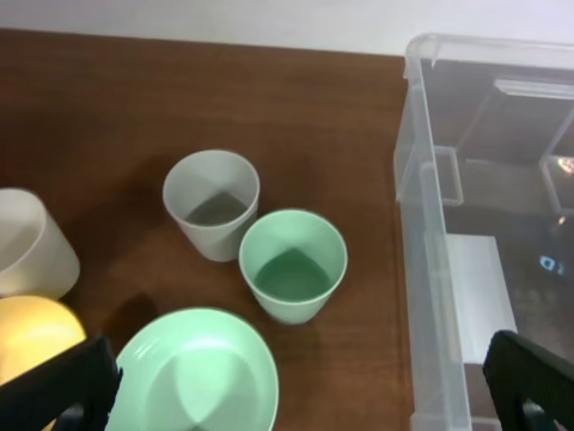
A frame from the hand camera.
Prompt: Where do I need to move, side to side and up and down, to be pointing at the plate @ x=200, y=382 (millimeters)? Answer in JSON. Positive means right and up.
Response: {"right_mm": -84, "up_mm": -184}

Prompt: In this image, is the yellow bowl @ x=19, y=329 less than 600 mm from the tips of the fingers? Answer in JSON.
Response: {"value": true}

Prompt: How distant is the container @ x=539, y=163 from the gripper fingertips (millimeters)? Answer in JSON.
Response: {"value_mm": 450}

Prompt: How far forward is the plate @ x=200, y=382, measured from the fingertips along where the gripper points (millimeters)? Answer in JSON.
Response: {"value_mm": 150}

